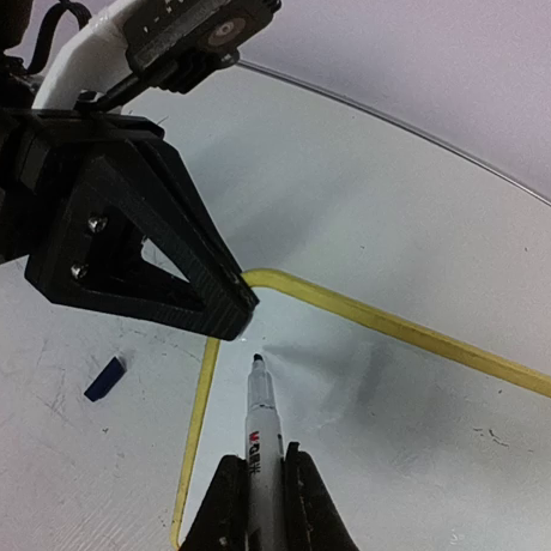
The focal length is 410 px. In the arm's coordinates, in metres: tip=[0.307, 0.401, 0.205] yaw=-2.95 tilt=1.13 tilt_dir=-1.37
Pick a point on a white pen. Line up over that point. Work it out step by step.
White pen: pixel (262, 422)
Where the gripper would land: (272, 521)
Offset right in the image ≈ -0.002 m
Offset up in the image ≈ 0.015 m
Image right, in the arm's axes = (cos(yaw), sin(yaw)) = (cos(-2.95), sin(-2.95)) = (-0.982, -0.190)
Image up, in the arm's axes = (-sin(yaw), cos(yaw)) = (0.190, -0.982)
Move = offset right × image right + offset up × image up = -0.002 × (-0.982, -0.190) + 0.015 × (0.190, -0.982) = (0.005, -0.014) m
New position = tip + move = (0.307, 0.401) + (0.005, -0.014) = (0.312, 0.387) m
Distance to move = √(0.005² + (-0.014)²) = 0.015 m
Lined up before moving (within 0.02 m)? 0.015 < 0.02, so yes
